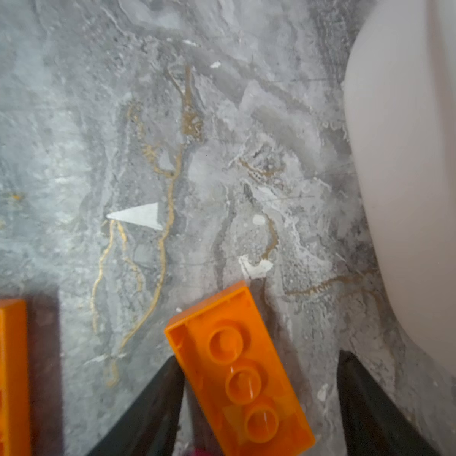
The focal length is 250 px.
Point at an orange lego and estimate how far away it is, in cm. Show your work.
Pixel: (219, 341)
Edge pixels: (198, 400), (280, 363)
Apparent size = √((280 - 198)² + (400 - 363)²) = 90 px
Real size ≈ 3.1 cm
Distance from the camera = focal length · real size / apparent size = 250 · 3.1 / 90 = 8.6 cm
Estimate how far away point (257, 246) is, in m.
0.104
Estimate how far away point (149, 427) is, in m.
0.063
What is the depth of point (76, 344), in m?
0.097
